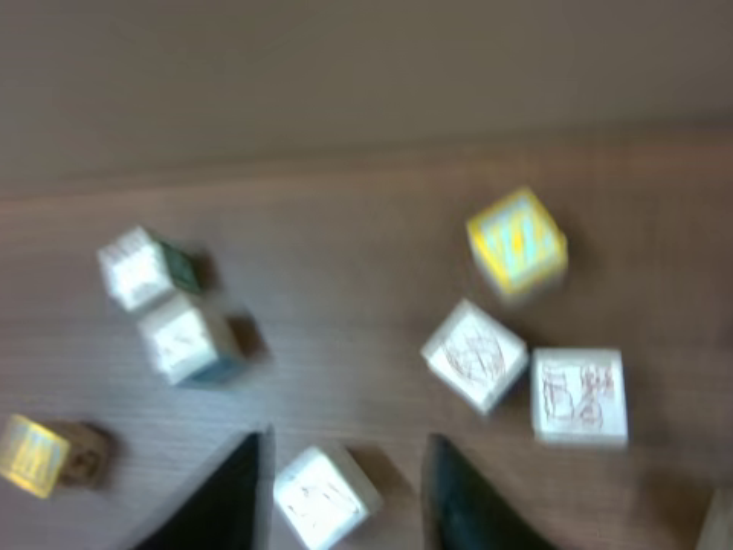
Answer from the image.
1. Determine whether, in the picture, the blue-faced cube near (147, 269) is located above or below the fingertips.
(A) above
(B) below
(A) above
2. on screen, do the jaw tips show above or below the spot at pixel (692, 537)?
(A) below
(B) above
(B) above
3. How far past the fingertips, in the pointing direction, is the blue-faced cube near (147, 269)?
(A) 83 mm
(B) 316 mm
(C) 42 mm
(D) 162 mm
(D) 162 mm
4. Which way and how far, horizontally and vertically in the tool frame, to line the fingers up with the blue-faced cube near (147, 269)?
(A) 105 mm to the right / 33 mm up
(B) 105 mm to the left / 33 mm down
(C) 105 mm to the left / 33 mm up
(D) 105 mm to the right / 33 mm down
(B) 105 mm to the left / 33 mm down
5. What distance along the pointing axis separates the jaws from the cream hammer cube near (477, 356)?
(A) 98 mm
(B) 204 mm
(A) 98 mm
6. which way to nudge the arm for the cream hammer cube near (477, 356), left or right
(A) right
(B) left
(A) right
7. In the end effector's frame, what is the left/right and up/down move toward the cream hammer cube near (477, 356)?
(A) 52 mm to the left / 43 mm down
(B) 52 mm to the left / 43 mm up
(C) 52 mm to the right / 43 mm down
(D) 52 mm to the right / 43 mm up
(C) 52 mm to the right / 43 mm down
